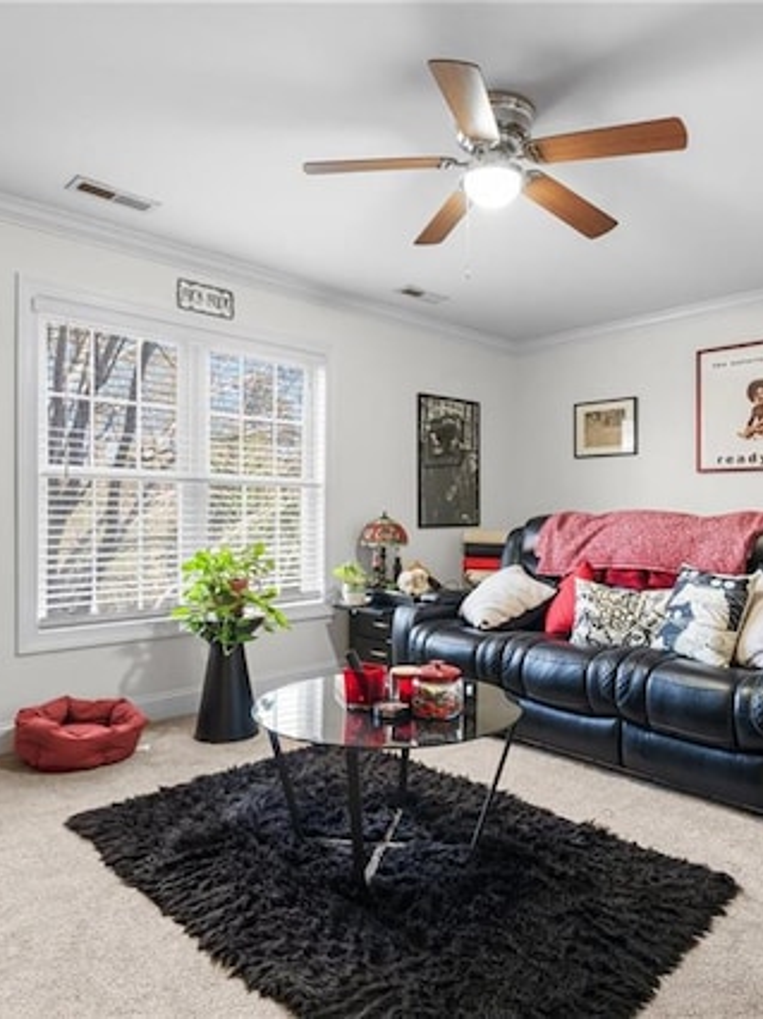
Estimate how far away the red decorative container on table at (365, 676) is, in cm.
240.4
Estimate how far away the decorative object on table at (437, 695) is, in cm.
229.7
